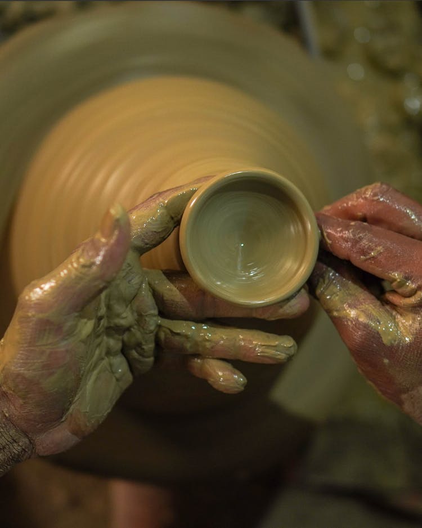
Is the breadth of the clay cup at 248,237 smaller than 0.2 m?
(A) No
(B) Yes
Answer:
B
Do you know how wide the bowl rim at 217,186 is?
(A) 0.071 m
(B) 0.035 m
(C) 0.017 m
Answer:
A
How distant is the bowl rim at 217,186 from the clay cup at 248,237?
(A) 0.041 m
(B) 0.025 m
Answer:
A
